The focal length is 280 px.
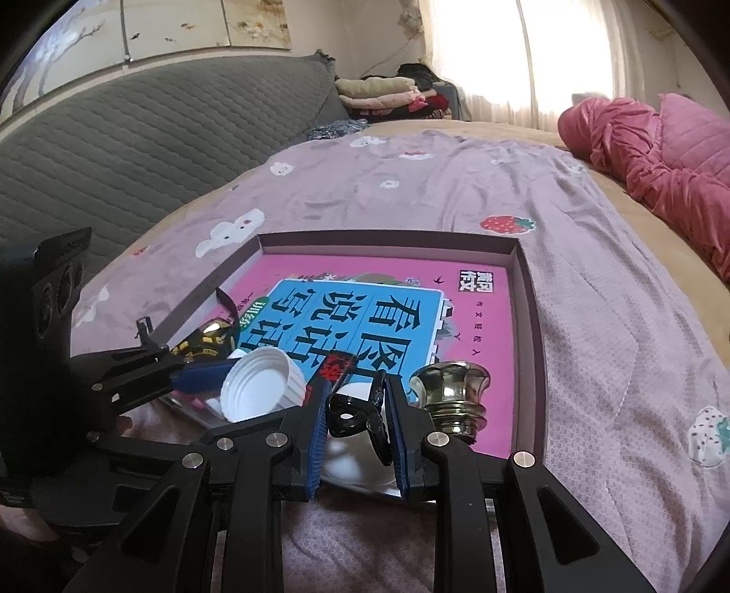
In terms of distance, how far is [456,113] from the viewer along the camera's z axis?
1.922 meters

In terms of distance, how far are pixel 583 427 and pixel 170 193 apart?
99.0cm

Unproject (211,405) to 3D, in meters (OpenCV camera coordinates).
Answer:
(-0.092, 0.058, 0.151)

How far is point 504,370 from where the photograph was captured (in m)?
0.162

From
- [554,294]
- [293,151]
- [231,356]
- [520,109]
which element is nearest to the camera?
[231,356]

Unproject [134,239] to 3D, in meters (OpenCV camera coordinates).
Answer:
(-0.620, -0.203, 0.573)

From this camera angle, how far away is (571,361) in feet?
0.502

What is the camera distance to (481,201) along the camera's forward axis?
0.371 metres

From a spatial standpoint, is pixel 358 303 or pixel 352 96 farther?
pixel 352 96

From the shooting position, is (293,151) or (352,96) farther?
(352,96)

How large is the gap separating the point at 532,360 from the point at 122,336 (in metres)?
0.432

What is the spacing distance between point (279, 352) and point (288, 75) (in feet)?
5.069

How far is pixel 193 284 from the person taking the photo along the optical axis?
1.077 feet

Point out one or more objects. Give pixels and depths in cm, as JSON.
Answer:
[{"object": "small black clip", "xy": [351, 413], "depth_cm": 11.0}]

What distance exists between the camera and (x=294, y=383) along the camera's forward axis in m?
0.136

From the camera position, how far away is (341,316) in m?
0.229

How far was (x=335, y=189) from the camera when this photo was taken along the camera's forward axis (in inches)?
19.52

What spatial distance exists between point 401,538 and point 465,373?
0.090 meters
